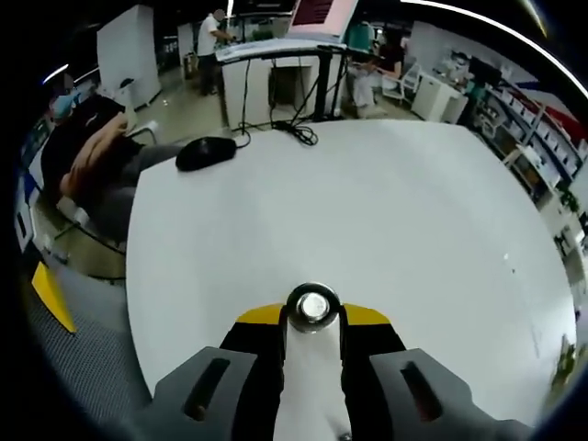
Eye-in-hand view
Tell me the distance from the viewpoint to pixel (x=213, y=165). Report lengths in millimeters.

290 mm

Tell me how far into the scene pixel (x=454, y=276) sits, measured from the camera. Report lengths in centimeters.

20.8 cm

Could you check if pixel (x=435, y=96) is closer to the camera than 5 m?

yes

